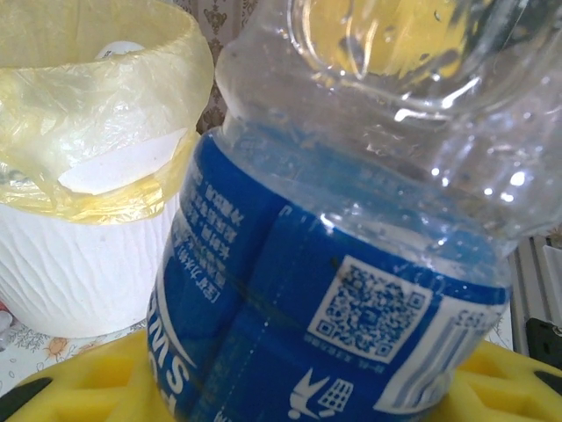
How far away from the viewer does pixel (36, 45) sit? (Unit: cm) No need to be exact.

I'd estimate 38 centimeters.

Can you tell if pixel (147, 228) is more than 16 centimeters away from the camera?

Yes.

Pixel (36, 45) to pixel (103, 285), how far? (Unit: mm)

Approximately 279 millimeters.

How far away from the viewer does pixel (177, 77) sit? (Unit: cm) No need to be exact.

The depth is 24 centimeters.

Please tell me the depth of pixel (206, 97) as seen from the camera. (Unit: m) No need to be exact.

The depth is 0.28 meters.

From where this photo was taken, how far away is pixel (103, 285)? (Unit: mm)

The depth is 326 millimeters.

